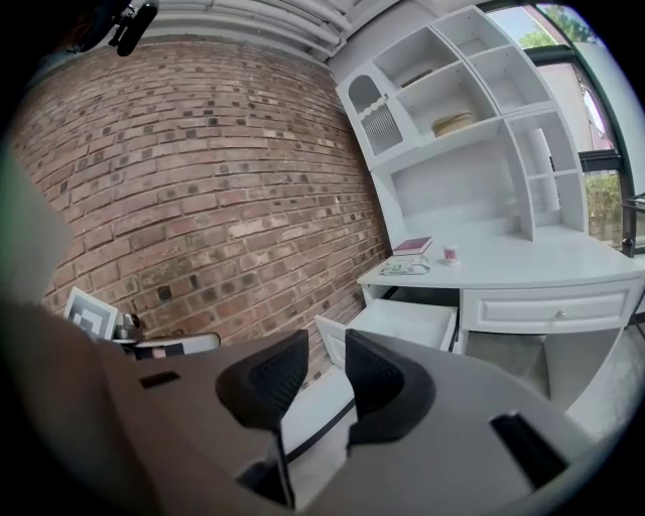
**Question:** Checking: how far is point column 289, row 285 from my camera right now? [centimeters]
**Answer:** Close to 58.4 centimeters.

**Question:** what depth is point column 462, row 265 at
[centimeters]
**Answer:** The camera is 42.9 centimeters from point column 462, row 265.

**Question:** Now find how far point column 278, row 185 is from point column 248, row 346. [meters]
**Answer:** roughly 0.627 meters

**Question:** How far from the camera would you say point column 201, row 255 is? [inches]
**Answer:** It's roughly 15.6 inches from the lens.

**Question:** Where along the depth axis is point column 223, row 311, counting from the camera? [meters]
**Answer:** It's roughly 0.424 meters from the lens.

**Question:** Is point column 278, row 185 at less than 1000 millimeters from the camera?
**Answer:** yes

